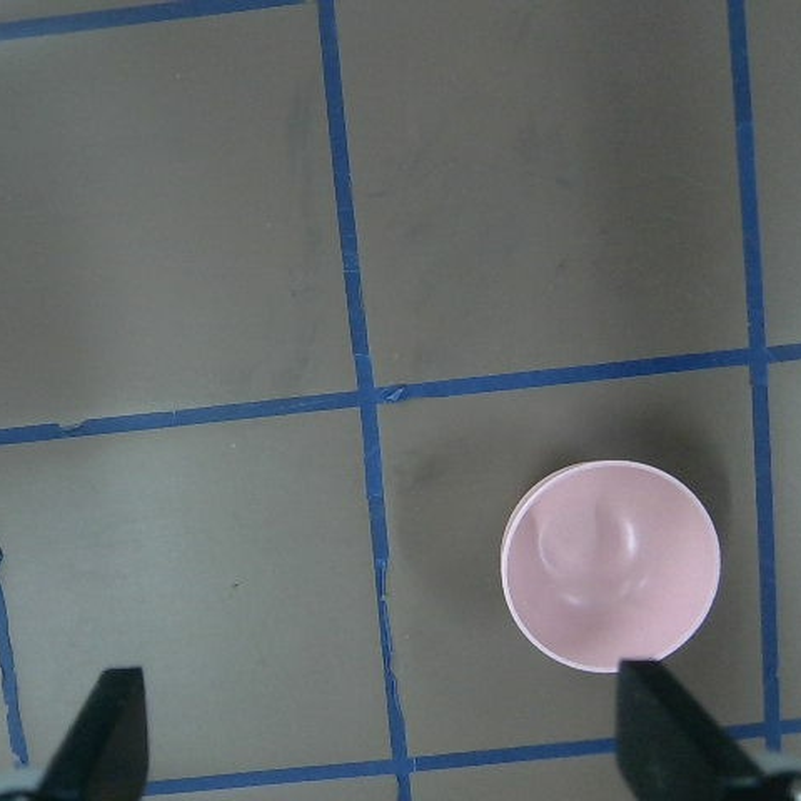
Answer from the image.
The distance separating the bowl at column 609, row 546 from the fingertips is 13.6 in.
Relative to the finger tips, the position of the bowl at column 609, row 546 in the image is higher.
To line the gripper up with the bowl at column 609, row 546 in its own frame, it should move 6.3 in right and 2.3 in down.
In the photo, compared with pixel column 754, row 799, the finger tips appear higher.
